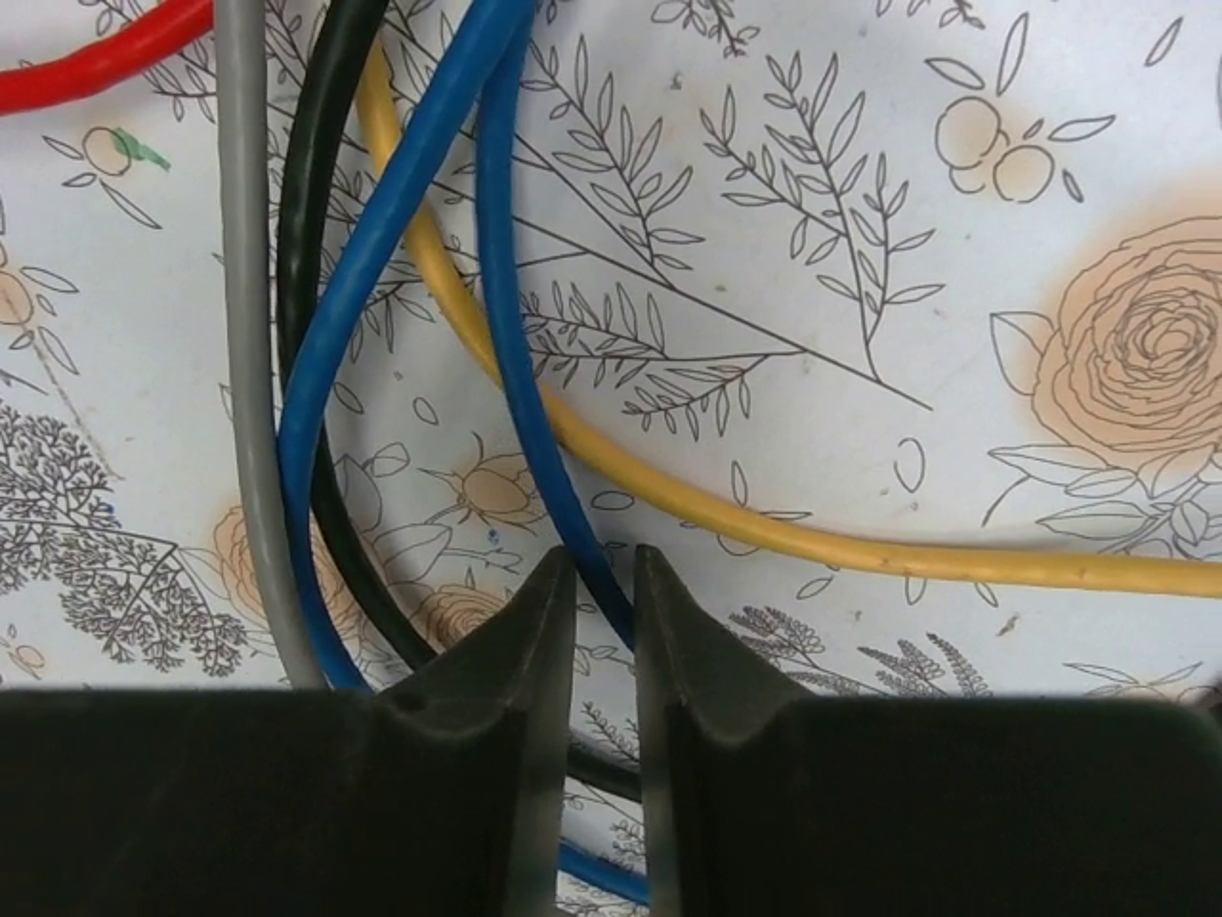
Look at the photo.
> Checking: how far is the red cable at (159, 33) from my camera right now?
11.1 cm
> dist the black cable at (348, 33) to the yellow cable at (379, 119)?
1.4 cm
